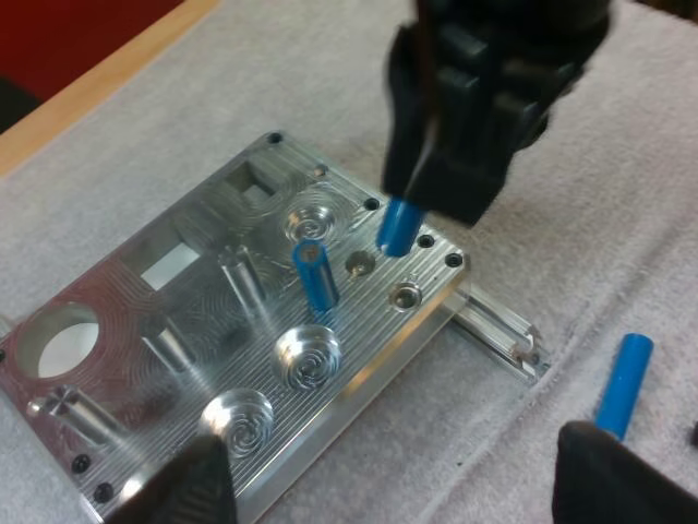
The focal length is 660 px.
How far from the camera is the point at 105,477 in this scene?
0.35 m

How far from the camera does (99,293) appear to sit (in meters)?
0.41

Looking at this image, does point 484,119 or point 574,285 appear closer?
point 484,119

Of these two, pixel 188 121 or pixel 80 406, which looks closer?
pixel 80 406

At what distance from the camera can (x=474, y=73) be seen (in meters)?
0.18

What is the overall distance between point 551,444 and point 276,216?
218 millimetres

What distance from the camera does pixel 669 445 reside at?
378 mm

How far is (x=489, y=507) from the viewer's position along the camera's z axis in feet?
1.22

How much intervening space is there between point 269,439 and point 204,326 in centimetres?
8.2

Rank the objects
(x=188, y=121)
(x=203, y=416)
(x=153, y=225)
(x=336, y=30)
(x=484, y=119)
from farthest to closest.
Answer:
1. (x=336, y=30)
2. (x=188, y=121)
3. (x=153, y=225)
4. (x=203, y=416)
5. (x=484, y=119)

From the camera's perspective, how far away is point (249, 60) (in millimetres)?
608

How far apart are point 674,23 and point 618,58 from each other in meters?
0.06

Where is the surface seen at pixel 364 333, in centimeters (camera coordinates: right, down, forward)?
(0.1, 3.4, 37.5)

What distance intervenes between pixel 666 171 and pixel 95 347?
402mm

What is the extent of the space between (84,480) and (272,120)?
0.33 m

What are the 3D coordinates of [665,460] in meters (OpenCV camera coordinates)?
(0.169, 0.104, 0.374)

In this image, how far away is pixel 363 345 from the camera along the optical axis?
1.219 feet

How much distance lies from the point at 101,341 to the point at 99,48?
0.71m

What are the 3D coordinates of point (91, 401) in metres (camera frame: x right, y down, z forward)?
(-0.137, 0.064, 0.337)

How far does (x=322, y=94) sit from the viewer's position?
0.57 meters

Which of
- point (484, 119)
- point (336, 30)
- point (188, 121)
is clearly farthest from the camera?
point (336, 30)

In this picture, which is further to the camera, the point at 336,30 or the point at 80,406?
the point at 336,30

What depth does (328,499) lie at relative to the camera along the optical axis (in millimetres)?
384
